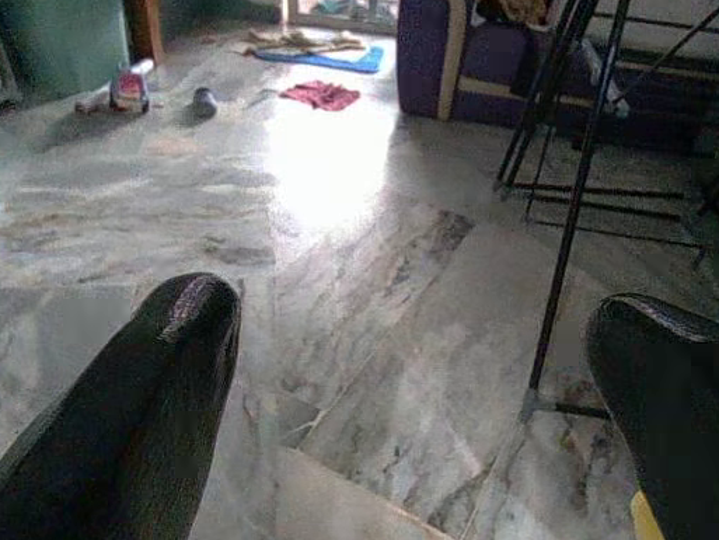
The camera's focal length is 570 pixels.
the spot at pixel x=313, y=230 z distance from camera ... 1409 millimeters
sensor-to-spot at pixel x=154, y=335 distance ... 76 millimeters
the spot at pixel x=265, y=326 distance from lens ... 1149 millimeters
